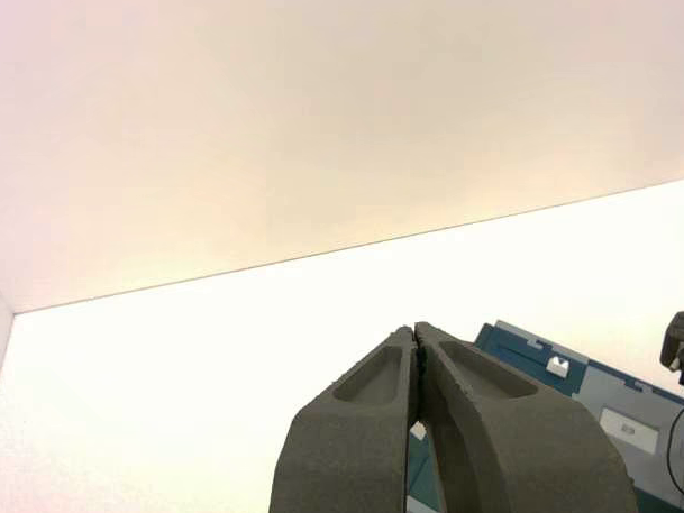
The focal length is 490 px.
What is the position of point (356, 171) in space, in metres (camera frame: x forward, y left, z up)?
(0.642, -0.021, 0.112)

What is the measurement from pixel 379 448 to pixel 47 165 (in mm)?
583

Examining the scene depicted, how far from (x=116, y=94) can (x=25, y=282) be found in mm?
291

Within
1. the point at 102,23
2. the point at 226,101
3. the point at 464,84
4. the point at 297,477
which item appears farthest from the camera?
the point at 464,84

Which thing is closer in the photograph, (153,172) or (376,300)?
(153,172)

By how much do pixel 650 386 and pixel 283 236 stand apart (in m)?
0.48

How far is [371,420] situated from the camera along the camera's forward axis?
0.08m

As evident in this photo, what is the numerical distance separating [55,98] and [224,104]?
15.9 centimetres

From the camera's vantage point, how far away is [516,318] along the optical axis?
0.63 m

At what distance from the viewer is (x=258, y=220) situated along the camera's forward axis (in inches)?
25.93

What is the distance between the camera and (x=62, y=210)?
58.4cm

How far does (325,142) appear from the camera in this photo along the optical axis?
0.60 meters

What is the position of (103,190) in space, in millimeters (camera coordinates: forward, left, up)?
(578, 270, 76)

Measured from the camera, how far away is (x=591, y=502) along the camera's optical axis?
0.07 m

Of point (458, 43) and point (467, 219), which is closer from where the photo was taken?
point (458, 43)

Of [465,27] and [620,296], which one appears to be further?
[620,296]

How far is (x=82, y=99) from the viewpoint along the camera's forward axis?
506 millimetres

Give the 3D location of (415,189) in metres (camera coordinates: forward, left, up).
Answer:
(0.685, -0.105, 0.095)

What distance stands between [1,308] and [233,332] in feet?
0.95

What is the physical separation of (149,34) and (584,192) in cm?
66.3

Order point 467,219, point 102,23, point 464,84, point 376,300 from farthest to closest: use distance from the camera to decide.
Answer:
point 467,219 > point 376,300 > point 464,84 > point 102,23

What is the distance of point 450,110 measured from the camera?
2.004 feet

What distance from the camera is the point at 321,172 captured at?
0.63 m
